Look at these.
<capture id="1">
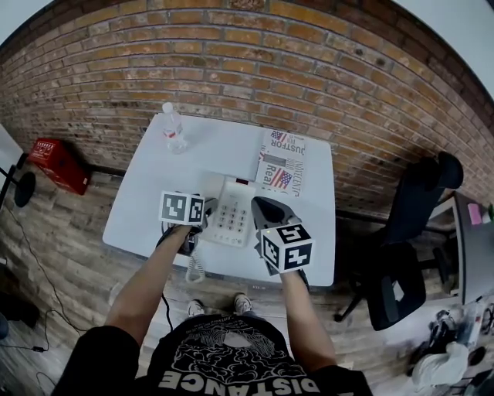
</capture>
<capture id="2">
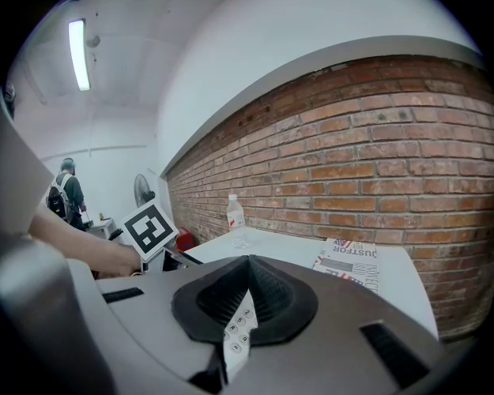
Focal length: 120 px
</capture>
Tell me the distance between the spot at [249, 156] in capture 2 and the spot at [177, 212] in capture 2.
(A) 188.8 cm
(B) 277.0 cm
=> (A)
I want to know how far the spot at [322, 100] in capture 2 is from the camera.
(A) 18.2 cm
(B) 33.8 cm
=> (B)
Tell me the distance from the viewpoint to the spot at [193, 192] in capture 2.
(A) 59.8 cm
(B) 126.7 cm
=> (B)
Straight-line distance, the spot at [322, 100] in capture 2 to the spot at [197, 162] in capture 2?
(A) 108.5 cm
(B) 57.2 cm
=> (A)
